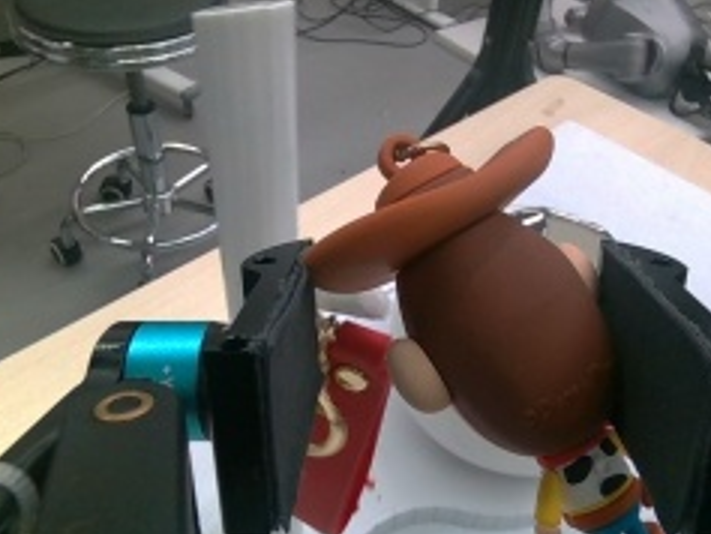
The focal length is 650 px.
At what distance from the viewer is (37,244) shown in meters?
1.31

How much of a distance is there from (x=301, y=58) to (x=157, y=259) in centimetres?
94.1

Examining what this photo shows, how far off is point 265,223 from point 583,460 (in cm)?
9.3

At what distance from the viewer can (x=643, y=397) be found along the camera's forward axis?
0.09 metres

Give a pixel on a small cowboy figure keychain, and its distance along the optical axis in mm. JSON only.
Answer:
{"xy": [505, 319], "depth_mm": 96}

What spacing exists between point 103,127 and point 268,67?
5.350 feet

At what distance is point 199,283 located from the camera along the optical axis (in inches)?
17.52

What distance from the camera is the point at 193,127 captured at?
1.65m

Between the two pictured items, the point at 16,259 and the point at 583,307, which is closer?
the point at 583,307

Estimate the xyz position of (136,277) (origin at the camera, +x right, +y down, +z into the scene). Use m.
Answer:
(-0.414, 0.021, 1.262)

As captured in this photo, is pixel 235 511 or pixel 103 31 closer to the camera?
pixel 235 511

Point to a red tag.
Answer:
[340,430]

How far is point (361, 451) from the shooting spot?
19.4 cm

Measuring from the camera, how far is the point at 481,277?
0.10 meters

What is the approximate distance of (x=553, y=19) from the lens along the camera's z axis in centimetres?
217.5

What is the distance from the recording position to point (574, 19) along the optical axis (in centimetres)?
209.7

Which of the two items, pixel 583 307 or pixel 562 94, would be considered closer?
pixel 583 307

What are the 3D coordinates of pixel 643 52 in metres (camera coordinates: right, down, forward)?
(0.807, -0.601, 1.781)

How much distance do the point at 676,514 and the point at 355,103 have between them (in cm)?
179.5
